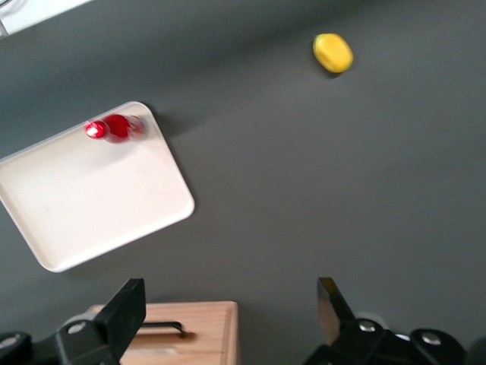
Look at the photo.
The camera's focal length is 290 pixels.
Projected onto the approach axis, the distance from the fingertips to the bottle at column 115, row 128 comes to 33.8 cm.
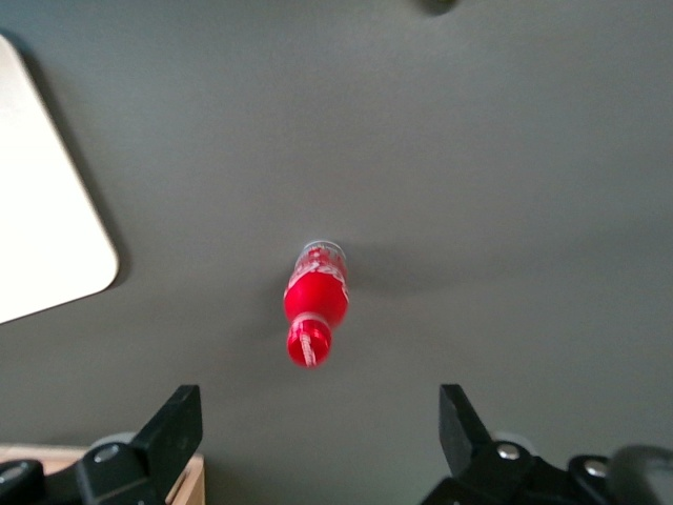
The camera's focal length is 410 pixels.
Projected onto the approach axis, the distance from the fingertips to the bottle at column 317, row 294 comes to 13.4 cm.
